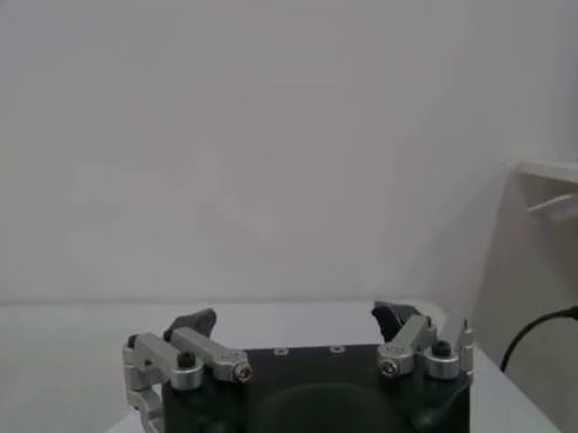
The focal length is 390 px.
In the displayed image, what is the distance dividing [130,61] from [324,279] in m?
0.40

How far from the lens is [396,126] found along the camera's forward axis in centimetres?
53.2

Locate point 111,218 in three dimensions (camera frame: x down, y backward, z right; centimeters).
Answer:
(0.3, -54.7, -25.6)

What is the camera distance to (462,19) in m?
0.50

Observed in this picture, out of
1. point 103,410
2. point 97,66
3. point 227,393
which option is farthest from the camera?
point 97,66

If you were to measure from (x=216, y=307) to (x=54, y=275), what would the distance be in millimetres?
249

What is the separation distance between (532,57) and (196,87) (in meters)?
0.44

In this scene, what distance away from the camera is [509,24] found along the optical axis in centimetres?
50.5

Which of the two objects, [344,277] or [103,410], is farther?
[344,277]

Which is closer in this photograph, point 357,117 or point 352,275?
point 357,117

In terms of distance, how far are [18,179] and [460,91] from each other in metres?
0.62

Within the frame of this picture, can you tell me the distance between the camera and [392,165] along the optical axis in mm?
546

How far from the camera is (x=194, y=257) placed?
569mm

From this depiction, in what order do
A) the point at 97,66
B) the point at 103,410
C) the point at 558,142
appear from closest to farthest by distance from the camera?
the point at 103,410
the point at 97,66
the point at 558,142

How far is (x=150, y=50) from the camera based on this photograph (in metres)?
0.49

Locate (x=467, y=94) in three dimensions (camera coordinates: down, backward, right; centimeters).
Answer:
(-16.2, -52.5, 23.8)

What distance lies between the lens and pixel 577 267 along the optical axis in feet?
1.82

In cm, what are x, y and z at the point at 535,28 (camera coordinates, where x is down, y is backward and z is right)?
(-24.0, -50.9, 31.5)

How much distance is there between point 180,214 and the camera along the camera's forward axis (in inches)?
21.72

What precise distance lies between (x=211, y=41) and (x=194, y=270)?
31.6 cm

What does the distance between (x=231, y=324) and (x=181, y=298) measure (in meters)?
0.11

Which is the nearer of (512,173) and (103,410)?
(103,410)

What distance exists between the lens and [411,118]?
0.53 metres
